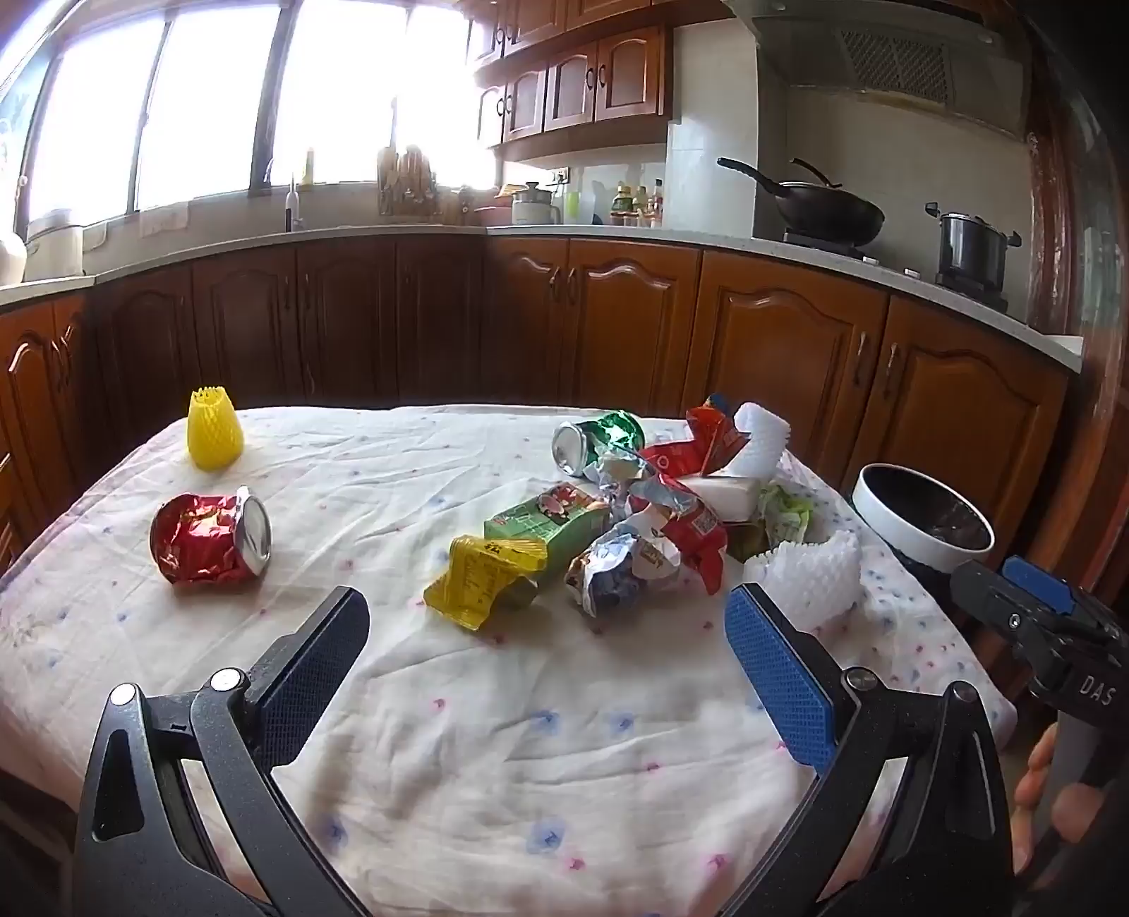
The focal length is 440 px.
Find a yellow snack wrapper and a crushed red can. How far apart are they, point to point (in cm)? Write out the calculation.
Yellow snack wrapper: pixel (480, 568), depth ≈ 22.0 cm
Crushed red can: pixel (202, 539), depth ≈ 22.4 cm
Offset across the image ≈ 19.7 cm
Depth offset = 22.4 - 22.0 = 0.4 cm
Distance = sqrt(offset across the image^2 + depth offset^2) = sqrt(19.7^2 + 0.4^2) = 19.7 cm
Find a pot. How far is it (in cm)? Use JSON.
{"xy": [825, 211], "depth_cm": 72.5}
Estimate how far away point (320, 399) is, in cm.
127.1
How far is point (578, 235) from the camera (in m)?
1.110
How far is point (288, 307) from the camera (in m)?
1.089
